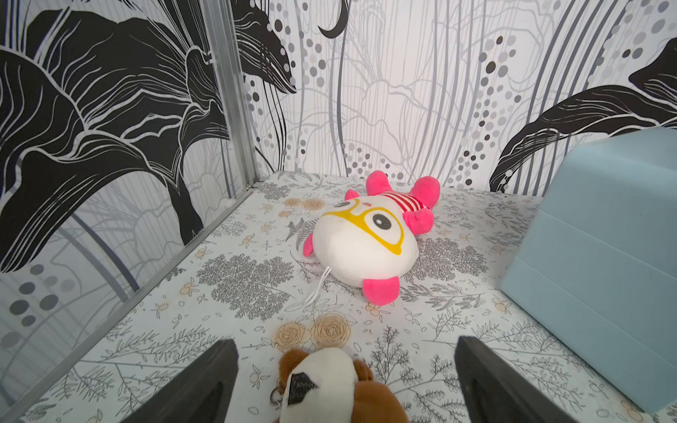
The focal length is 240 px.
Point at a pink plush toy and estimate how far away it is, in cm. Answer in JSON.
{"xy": [366, 238], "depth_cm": 24.9}
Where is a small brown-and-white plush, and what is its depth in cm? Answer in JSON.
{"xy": [322, 384], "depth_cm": 17.2}
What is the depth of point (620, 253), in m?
0.179
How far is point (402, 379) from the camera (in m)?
0.210
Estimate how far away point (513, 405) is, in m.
0.064
